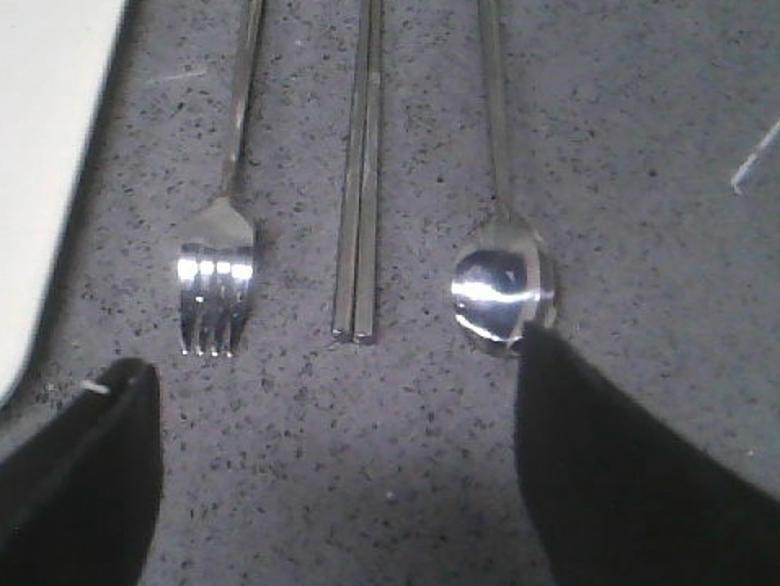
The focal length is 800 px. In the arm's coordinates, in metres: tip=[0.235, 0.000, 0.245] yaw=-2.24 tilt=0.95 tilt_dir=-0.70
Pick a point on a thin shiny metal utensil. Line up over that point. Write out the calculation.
Thin shiny metal utensil: pixel (505, 284)
Spot straight below the gripper: (333, 573)
Error right in the image ~ 0.060 m
Error up in the image ~ 0.087 m
Image right, in the arm's axes = (cos(yaw), sin(yaw)) = (cos(-2.24), sin(-2.24)) = (-0.620, -0.784)
Image up, in the arm's axes = (-sin(yaw), cos(yaw)) = (0.784, -0.620)
Move = error right * image right + error up * image up = 0.060 * (-0.620, -0.784) + 0.087 * (0.784, -0.620) = (0.031, -0.101) m
Target = tip + move = (0.235, 0.000) + (0.031, -0.101) = (0.266, -0.101) m
Distance to move = sqrt(0.031**2 + (-0.101)**2) = 0.106 m
Lined up already (within 0.02 m)? 0.106 >= 0.02, so no
